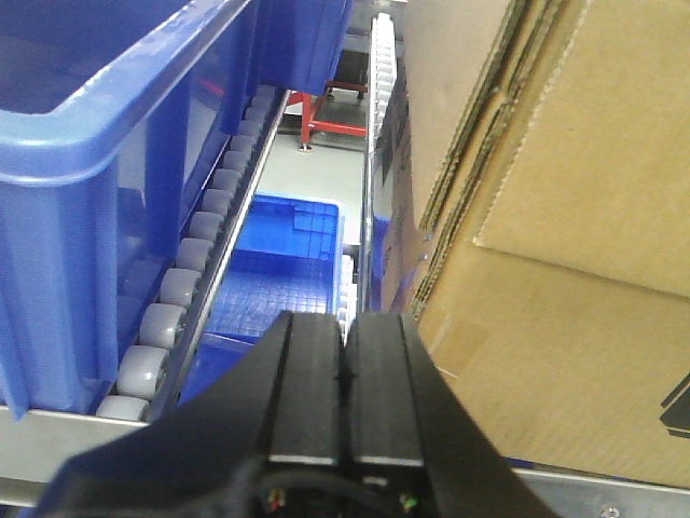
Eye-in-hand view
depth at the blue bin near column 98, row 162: 7 in
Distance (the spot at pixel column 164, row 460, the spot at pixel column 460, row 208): 6 in
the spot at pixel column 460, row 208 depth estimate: 8 in
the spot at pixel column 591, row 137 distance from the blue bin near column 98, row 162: 6 in
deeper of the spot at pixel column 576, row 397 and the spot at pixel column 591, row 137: the spot at pixel column 576, row 397
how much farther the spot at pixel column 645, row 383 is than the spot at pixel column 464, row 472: 7 in
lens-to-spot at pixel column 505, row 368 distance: 10 in
